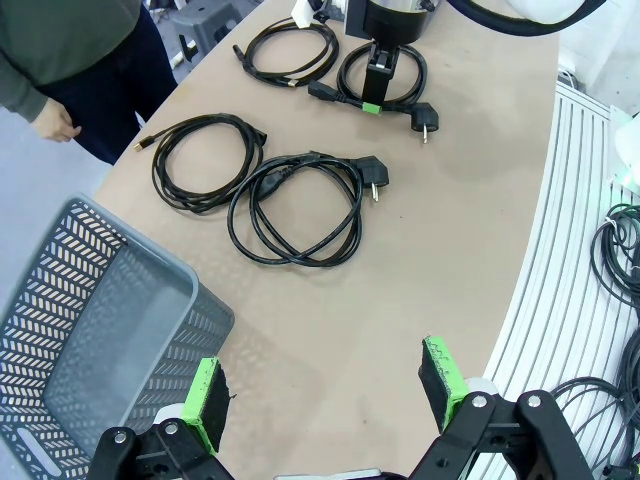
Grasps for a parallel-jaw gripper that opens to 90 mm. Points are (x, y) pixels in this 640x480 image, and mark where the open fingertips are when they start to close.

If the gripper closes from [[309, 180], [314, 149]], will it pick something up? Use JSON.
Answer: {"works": true}

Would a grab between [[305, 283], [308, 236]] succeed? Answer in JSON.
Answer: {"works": true}

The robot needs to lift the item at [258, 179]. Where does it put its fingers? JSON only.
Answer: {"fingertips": [[247, 229], [280, 219]]}

